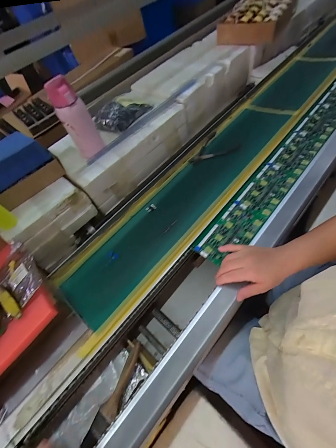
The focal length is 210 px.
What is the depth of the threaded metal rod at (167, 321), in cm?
47.2
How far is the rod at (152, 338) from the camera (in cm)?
46.3
